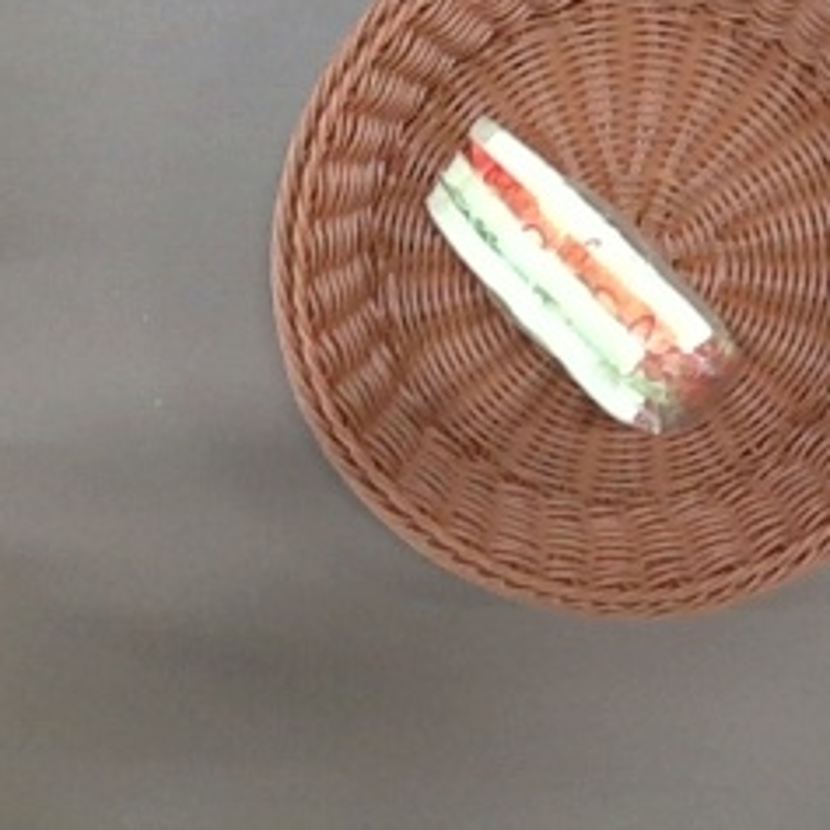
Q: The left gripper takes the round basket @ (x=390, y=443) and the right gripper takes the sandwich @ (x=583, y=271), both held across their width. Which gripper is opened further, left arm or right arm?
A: Left arm
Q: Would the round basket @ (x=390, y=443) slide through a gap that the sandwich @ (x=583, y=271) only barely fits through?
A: No
